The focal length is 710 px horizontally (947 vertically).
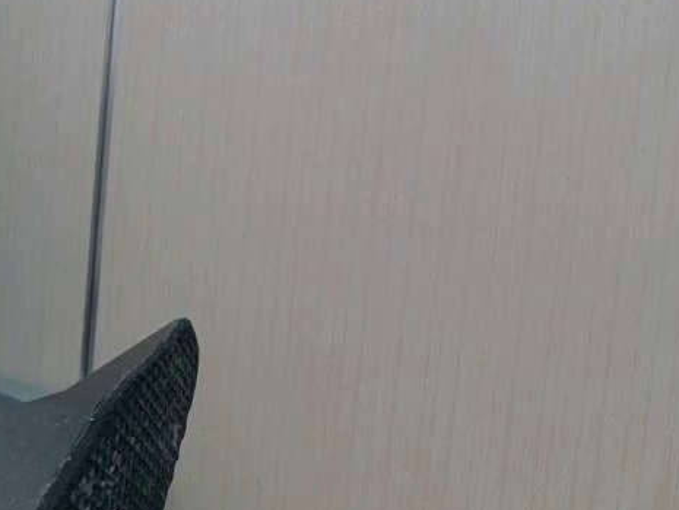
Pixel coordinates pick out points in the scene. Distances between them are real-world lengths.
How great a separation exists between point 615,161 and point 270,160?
0.554 meters

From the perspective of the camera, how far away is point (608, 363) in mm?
1033

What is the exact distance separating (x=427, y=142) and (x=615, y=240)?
0.312m

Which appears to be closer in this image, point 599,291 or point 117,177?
point 599,291

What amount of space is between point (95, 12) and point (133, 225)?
281 millimetres

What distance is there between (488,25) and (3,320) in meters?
0.955

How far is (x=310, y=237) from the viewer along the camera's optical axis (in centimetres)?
119.6

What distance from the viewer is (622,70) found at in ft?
3.375

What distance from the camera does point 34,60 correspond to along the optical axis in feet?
4.449

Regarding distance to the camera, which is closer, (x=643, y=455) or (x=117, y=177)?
(x=643, y=455)

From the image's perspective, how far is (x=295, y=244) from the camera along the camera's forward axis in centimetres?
120.5

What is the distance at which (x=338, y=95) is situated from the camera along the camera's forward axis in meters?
1.178

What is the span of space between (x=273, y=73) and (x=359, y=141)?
17.1cm

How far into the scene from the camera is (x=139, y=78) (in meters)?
1.297

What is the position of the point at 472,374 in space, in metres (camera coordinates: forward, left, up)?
(1.105, -0.213, -0.143)

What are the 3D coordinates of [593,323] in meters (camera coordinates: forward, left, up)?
(1.041, -0.388, -0.078)

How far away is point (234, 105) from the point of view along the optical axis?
1240mm

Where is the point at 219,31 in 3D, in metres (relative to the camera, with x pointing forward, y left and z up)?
(1.247, 0.191, 0.276)

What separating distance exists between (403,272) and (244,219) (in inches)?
11.14

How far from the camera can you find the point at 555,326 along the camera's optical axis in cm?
106.1
